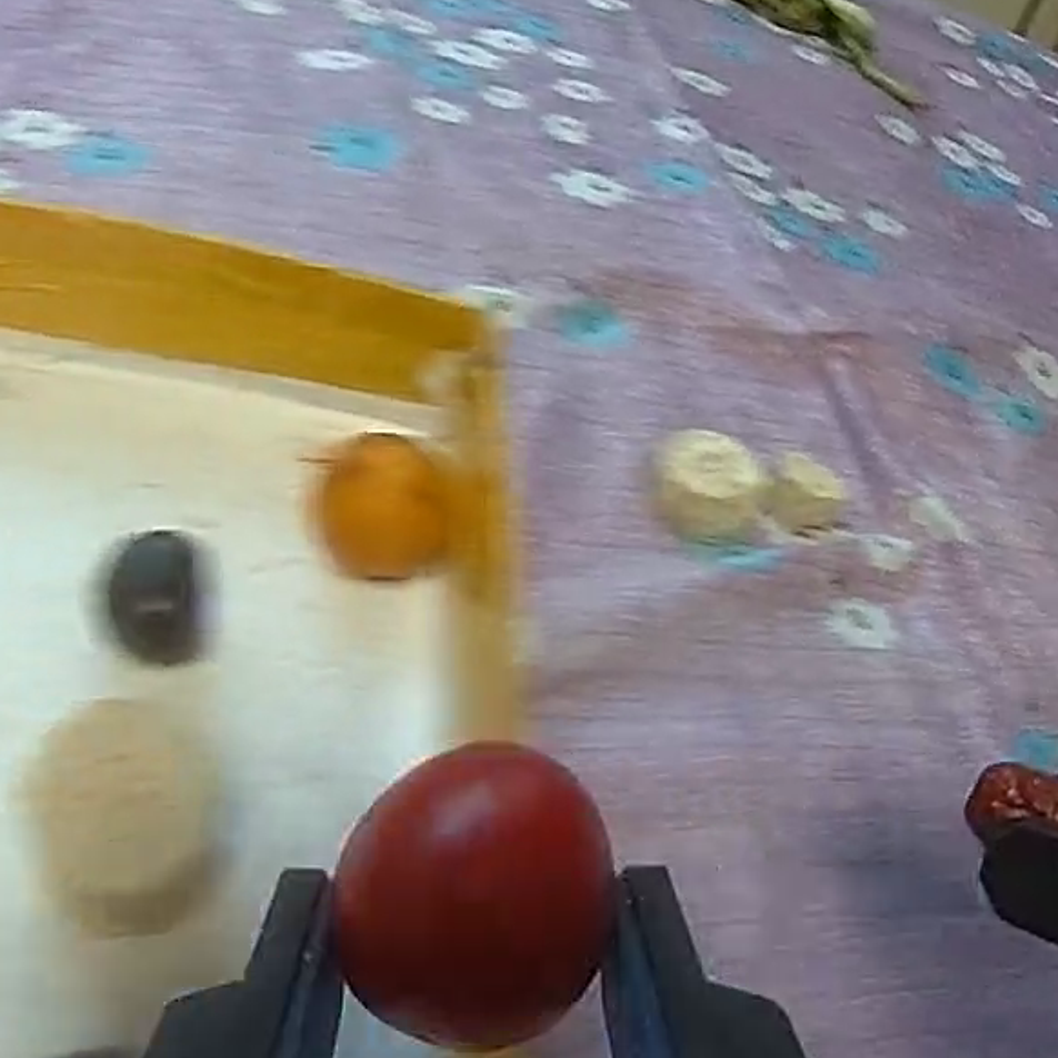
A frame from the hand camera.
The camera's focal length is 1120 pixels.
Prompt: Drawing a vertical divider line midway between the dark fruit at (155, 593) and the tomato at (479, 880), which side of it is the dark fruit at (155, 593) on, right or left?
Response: left

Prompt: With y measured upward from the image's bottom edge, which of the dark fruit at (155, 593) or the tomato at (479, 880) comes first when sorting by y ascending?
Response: the tomato

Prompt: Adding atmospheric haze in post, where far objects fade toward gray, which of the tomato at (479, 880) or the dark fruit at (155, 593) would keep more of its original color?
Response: the tomato

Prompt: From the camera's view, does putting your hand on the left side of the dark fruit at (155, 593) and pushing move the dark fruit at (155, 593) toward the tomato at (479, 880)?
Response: yes

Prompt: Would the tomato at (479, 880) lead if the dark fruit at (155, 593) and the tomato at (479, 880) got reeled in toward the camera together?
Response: yes

